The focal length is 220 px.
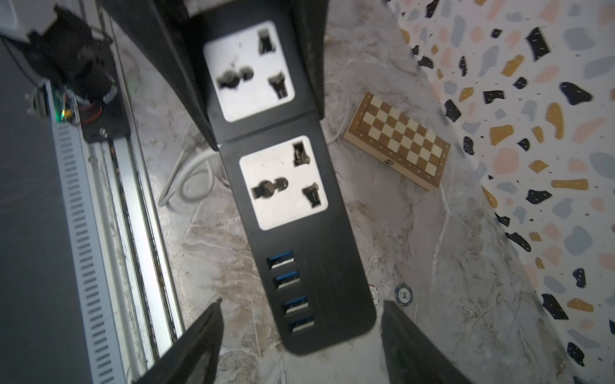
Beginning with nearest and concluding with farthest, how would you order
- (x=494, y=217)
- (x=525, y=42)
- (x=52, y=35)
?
(x=52, y=35) → (x=525, y=42) → (x=494, y=217)

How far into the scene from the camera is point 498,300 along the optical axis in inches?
18.97

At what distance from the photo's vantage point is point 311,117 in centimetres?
9.0

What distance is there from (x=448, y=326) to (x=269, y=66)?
1.866 feet

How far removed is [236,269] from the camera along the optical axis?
1.295 ft

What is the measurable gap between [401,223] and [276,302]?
451 millimetres

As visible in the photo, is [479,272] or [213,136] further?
[479,272]

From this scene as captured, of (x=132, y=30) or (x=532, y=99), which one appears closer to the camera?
(x=132, y=30)

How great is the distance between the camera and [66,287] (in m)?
0.341

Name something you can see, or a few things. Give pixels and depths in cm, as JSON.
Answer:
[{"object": "wooden folding chessboard", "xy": [397, 141], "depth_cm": 49.5}]

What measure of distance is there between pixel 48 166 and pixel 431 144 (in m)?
0.768

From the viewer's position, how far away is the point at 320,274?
0.304ft

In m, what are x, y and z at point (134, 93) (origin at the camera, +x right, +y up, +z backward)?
(-0.343, 0.184, -0.437)

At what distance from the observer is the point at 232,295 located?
383mm

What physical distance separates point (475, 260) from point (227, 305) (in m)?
0.544

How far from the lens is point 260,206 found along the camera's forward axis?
0.300 ft

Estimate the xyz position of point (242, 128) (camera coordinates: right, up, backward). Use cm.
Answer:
(-2.5, 2.4, -9.0)

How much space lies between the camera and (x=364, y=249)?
45.0 cm
